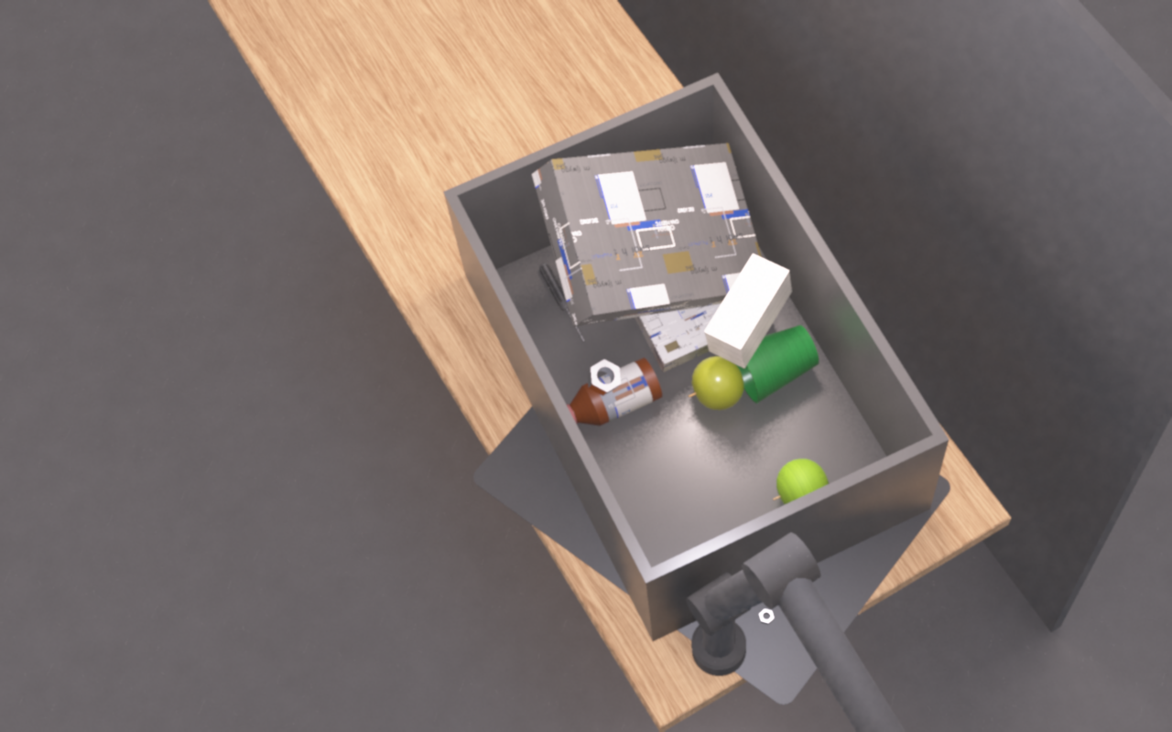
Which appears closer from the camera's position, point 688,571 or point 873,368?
point 688,571

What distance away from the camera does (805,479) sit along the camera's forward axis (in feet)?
7.43

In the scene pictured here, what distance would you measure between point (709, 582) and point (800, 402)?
342 millimetres

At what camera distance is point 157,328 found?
342.8cm

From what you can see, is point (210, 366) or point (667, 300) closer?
point (667, 300)

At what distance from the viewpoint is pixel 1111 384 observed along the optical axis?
2.35 m

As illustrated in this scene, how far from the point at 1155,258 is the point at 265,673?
1.73 m

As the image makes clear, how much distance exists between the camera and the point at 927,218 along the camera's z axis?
2626 mm

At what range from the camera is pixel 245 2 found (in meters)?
2.77

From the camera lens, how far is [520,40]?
2695mm

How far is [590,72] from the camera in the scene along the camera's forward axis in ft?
8.73

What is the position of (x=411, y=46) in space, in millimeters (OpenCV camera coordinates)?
(-264, -485, 2705)

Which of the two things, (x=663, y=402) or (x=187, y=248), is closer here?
(x=663, y=402)

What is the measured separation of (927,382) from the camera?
297.4 centimetres

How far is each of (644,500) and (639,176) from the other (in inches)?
16.65

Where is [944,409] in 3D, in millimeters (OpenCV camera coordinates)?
(595, 72, 2963)

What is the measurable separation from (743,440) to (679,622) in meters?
0.27

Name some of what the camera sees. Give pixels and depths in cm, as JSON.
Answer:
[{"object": "bottle", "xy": [618, 400], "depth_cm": 235.2}]
